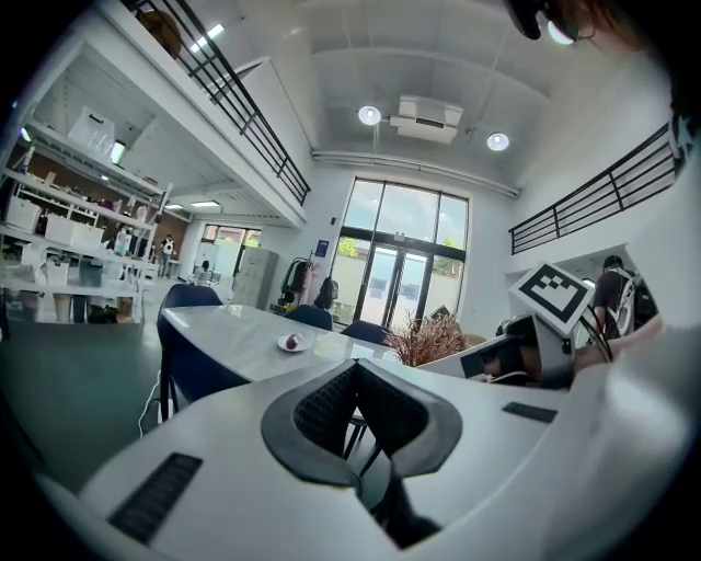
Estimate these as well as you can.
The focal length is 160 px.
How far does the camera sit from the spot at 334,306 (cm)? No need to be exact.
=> 436 centimeters
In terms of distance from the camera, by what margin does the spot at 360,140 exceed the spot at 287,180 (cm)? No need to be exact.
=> 61 centimeters
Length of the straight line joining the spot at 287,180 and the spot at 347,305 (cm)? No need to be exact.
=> 356 centimeters
